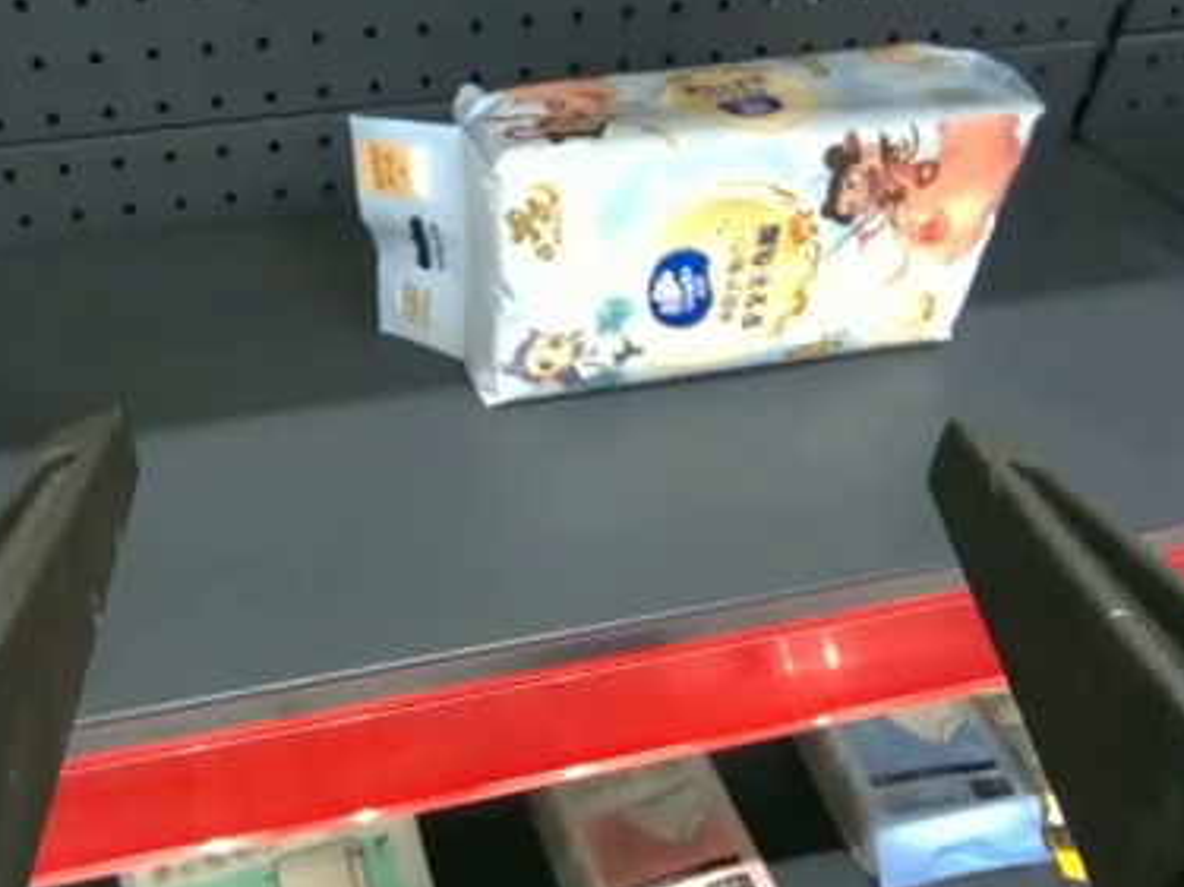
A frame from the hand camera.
### Does a 24 centimetres opening suffice to grasp the similar wipes pack seen at column 721, row 216 across its width?
Yep

### how long the similar wipes pack seen at column 721, row 216 in real life
Measure in cm.
23.9

### Depth to the similar wipes pack seen at column 721, row 216, please. Measure in cm.
36.3

### Give the 3D distance separating the grey shelf board seen at column 396, row 541 and the similar wipes pack seen at column 721, row 216. Measure in cm.
16.0

